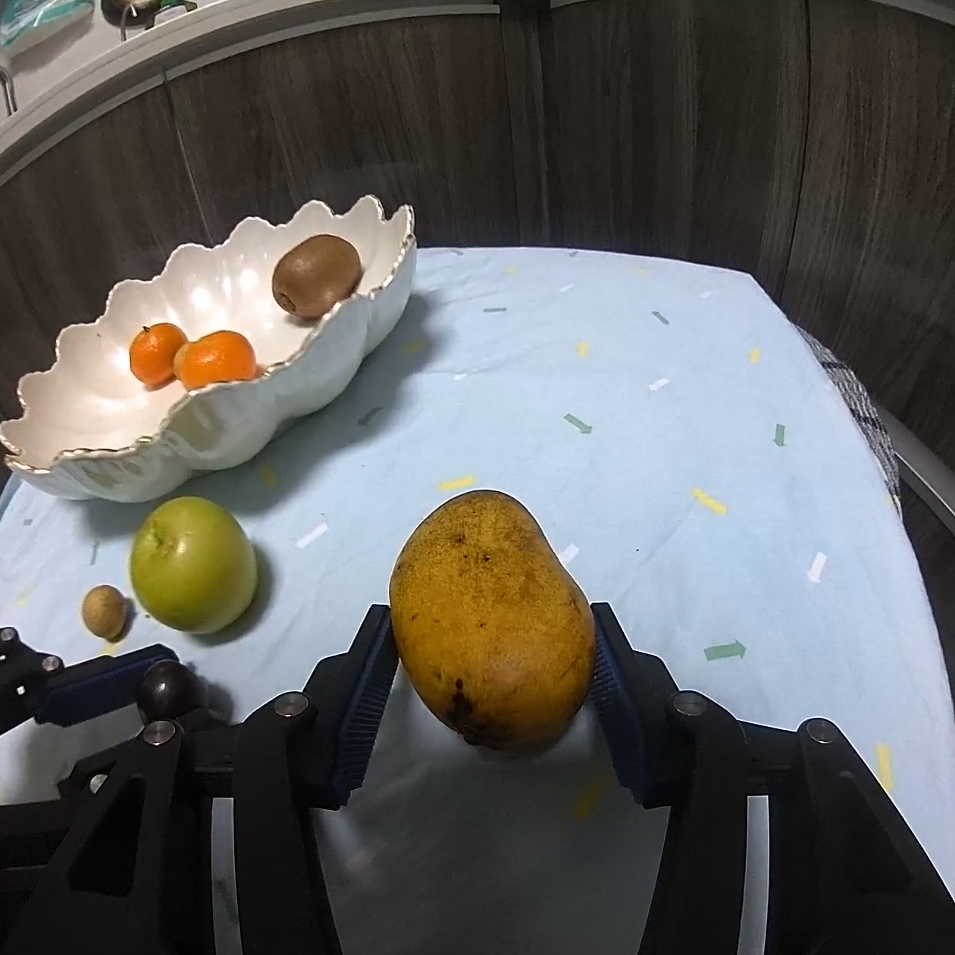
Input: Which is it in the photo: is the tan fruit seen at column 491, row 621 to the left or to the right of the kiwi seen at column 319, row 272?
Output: Right.
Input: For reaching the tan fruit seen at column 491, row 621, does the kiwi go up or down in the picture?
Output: Down.
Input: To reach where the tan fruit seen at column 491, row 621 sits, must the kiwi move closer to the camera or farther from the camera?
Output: Closer.
